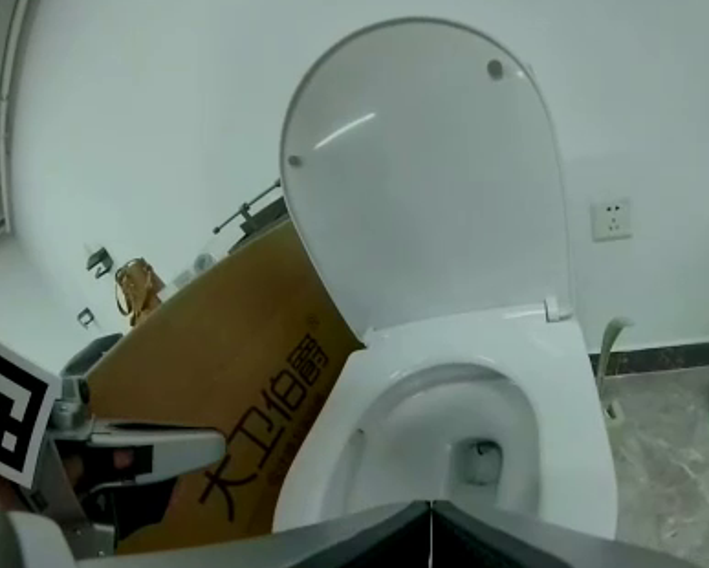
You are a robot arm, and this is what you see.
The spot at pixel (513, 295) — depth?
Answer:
~13.1 inches
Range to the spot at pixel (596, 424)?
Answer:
~6.4 inches
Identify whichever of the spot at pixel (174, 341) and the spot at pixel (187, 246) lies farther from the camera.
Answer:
The spot at pixel (187, 246)
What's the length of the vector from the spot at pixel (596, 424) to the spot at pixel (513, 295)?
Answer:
~7.9 inches
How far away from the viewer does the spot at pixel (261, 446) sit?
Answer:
~15.4 inches
